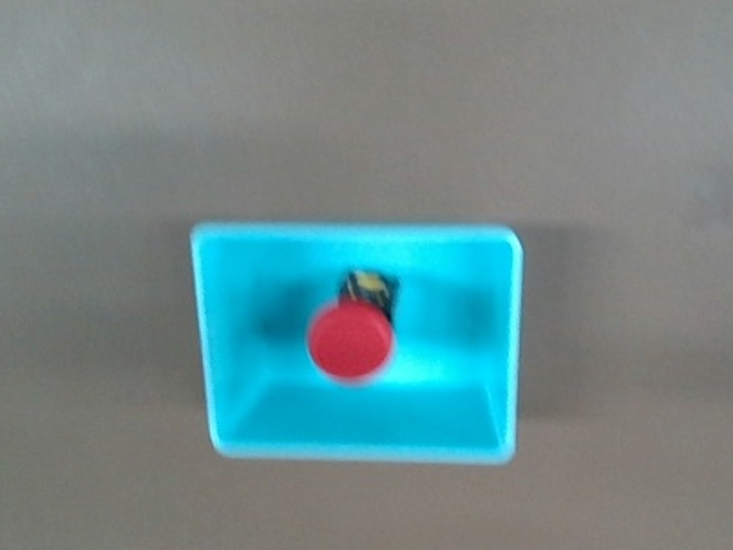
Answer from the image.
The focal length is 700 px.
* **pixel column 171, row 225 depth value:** 387 mm
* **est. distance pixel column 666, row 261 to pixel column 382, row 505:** 214 mm
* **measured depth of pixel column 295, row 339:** 393 mm
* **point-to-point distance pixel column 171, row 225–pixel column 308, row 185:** 79 mm
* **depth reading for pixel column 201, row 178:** 380 mm
